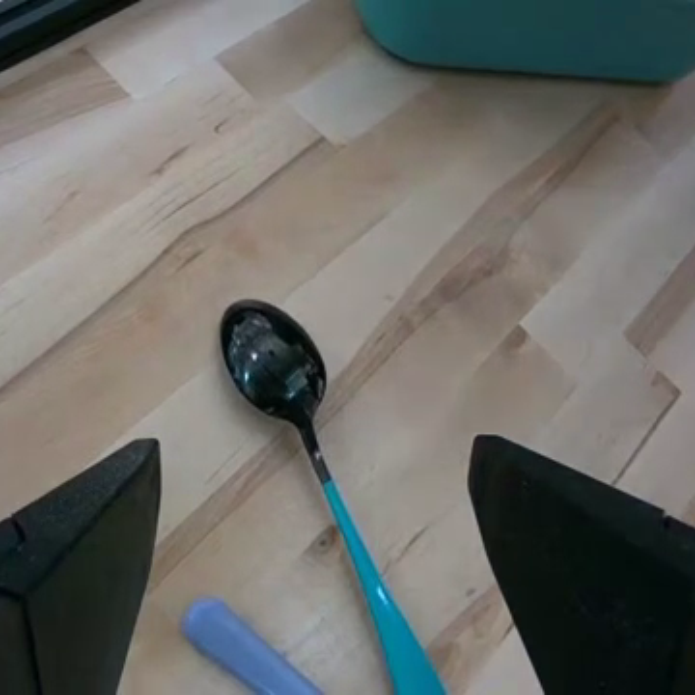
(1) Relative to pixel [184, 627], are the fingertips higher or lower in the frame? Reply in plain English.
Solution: The fingertips are higher in the frame.
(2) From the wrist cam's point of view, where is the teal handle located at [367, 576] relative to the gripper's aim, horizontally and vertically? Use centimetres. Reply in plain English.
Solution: It needs 3.4 cm right and 12.1 cm down.
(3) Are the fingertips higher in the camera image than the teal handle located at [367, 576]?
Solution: Yes.
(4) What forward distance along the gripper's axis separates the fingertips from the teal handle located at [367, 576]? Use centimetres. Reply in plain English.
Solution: 11.7 cm more.
